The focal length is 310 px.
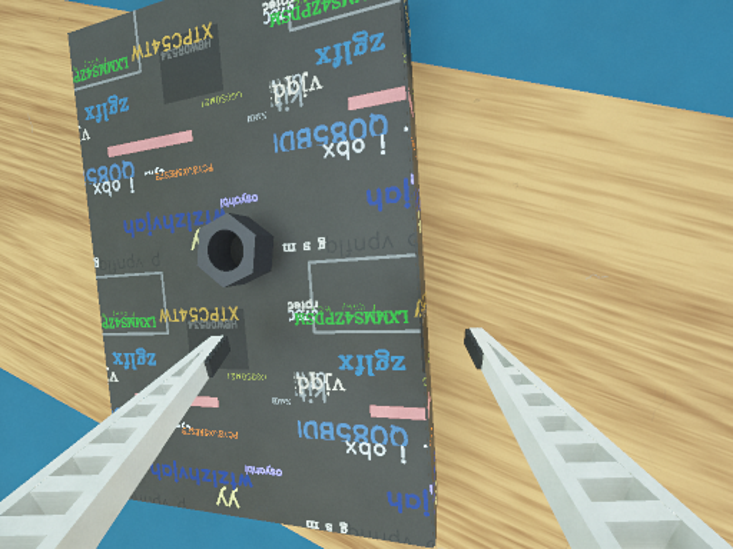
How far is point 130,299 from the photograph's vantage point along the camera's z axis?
151 millimetres

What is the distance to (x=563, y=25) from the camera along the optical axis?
5.01 inches

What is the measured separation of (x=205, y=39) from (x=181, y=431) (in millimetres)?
180

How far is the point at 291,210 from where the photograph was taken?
0.127 meters

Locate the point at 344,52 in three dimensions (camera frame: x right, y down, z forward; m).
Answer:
(-0.009, -0.085, 0.117)

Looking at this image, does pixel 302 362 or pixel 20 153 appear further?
pixel 20 153

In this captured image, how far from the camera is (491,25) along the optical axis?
5.26 inches

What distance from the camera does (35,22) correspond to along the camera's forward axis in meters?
0.196

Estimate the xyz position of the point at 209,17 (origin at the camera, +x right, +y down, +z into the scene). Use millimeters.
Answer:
(-67, -109, 130)

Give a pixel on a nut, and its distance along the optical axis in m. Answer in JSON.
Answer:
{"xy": [221, 250], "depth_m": 0.130}

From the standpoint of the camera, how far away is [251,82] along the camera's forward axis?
0.418 feet

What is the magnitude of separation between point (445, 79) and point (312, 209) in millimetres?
86

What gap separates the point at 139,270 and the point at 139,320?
0.025 m

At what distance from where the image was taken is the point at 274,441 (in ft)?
0.448

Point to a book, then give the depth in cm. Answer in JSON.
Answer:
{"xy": [335, 285], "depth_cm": 12.5}

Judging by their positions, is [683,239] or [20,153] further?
[20,153]

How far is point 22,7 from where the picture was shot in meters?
0.197

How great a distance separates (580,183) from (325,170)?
0.350ft

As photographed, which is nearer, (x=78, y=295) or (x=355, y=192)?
(x=355, y=192)
